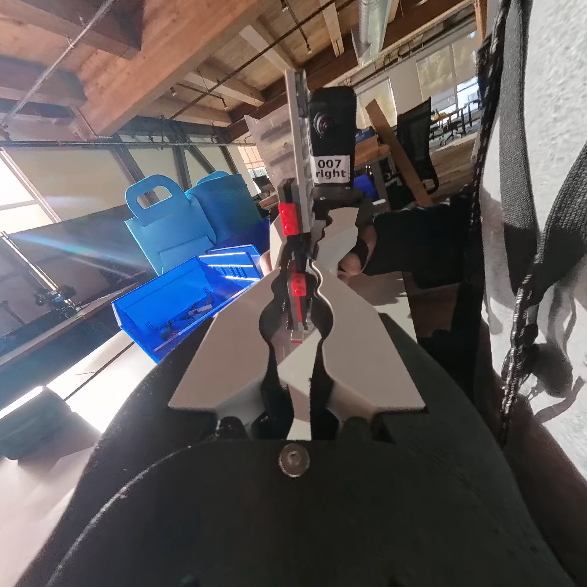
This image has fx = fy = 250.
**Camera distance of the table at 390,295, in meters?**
I'd say 0.323m.

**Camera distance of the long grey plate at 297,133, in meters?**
I'd say 0.104m.

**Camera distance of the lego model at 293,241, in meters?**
I'd say 0.128m.

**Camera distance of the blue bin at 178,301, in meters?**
I'd say 0.610m.

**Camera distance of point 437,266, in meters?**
I'd say 0.326m.

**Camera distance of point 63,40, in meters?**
I'd say 2.975m.

